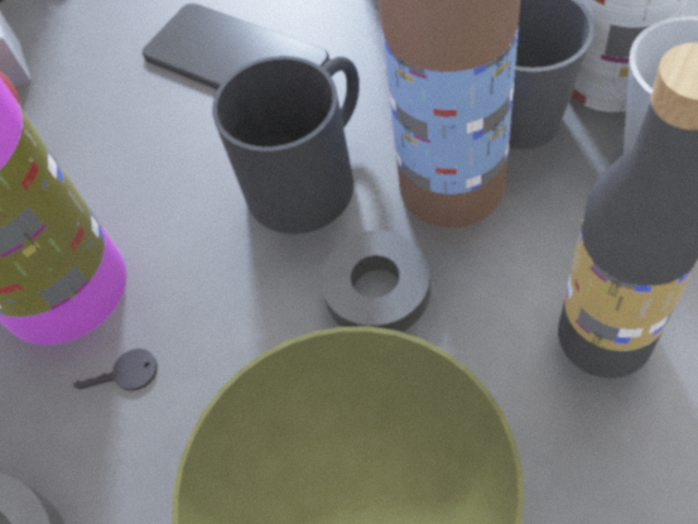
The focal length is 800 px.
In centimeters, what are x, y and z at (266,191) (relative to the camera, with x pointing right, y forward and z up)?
(-5.3, 52.2, 4.6)

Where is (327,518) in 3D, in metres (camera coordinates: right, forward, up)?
(-0.012, 0.453, -0.145)

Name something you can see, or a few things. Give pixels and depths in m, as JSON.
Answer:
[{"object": "bowl", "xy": [349, 493], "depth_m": 0.459}, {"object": "phone", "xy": [218, 46], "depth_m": 0.658}, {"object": "mug", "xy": [284, 115], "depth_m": 0.570}]

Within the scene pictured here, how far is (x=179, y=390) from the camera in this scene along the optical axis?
0.510m

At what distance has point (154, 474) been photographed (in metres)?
0.484

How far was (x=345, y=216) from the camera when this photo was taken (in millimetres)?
565

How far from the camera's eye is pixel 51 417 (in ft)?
1.679

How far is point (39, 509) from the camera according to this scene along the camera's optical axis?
1.498 ft

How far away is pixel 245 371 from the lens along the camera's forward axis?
0.449 meters

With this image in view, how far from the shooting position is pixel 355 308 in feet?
1.653

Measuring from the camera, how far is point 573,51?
21.28 inches

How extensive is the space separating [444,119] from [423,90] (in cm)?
2.4

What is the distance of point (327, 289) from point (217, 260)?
9.1 centimetres
